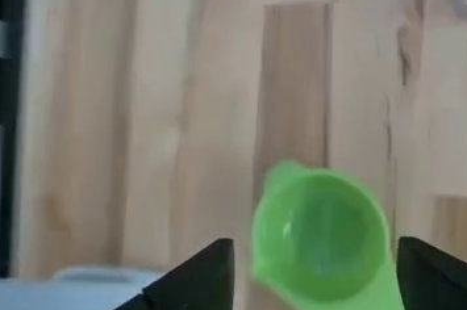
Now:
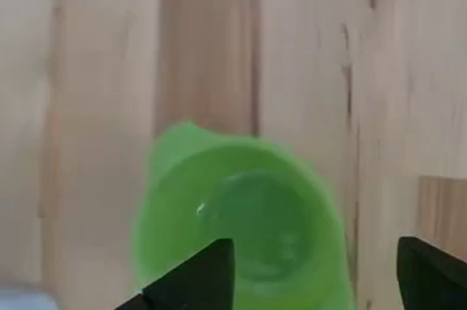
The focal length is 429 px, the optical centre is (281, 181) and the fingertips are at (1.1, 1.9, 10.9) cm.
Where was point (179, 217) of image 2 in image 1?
[278, 220]
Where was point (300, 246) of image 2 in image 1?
[356, 242]
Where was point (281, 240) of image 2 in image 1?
[342, 237]
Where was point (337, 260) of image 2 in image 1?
[381, 250]
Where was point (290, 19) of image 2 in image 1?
[350, 91]
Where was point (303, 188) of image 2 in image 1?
[362, 205]
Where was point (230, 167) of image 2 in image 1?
[312, 188]
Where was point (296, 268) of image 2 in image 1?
[354, 255]
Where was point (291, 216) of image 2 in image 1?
[351, 222]
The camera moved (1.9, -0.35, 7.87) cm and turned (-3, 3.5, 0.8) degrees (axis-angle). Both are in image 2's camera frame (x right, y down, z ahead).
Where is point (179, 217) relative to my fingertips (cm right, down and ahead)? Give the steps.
In image 1: (278, 220)
Lens distortion: small
With the camera's turn undone = (278, 220) rotated by (3, -3.5, -0.8) degrees = (252, 198)
Shift in x = 252 - 179 = 73 px
Pixels from centre = 252 - 281 = -29 px
Depth = (focal length * move right - pixels from centre * move ahead) / shift = (429 * 1.9 - (-29) * 7.87) / 73 = (815.1 - (-228.23)) / 73 = 1043.33 / 73 = 14.3 cm
Right of the camera = (x - centre x) * depth / focal length = (179 - 281) * 14.3 / 429 = -3.4 cm
Down from the camera = (y - centre y) * depth / focal length = (217 - 181) * 14.3 / 429 = 1.2 cm
Offset = (right, down, depth) - fingertips = (-3.4, 1.2, 14.3) - (1.1, 1.9, 10.9) = (-4.5, -0.7, 3.4) cm
Between the fingers? no
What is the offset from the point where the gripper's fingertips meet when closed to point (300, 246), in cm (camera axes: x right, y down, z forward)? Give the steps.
In image 1: (356, 242)
Lens distortion: small
With the camera's turn undone = (356, 242) rotated by (3, -3.5, -0.8) degrees = (330, 218)
Shift in x = 330 - 300 = 30 px
Pixels from centre = 330 - 281 = 49 px
Depth = (focal length * move right - pixels from centre * move ahead) / shift = (429 * 1.9 - 49 * 7.87) / 30 = (815.1 - 385.63) / 30 = 429.47 / 30 = 14.3 cm
Right of the camera = (x - centre x) * depth / focal length = (300 - 281) * 14.3 / 429 = 0.6 cm
Down from the camera = (y - centre y) * depth / focal length = (246 - 181) * 14.3 / 429 = 2.2 cm
Offset = (right, down, depth) - fingertips = (0.6, 2.2, 14.3) - (1.1, 1.9, 10.9) = (-0.5, 0.3, 3.4) cm
Between the fingers? no
